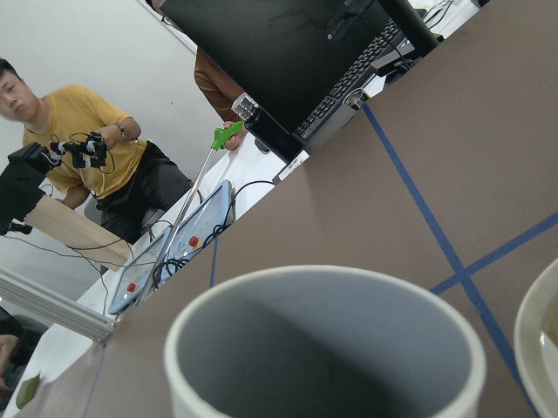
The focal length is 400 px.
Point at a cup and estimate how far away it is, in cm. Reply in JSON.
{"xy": [305, 341], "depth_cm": 16.2}
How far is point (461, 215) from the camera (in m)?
0.416
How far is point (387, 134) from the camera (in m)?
0.601
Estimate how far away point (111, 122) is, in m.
1.897
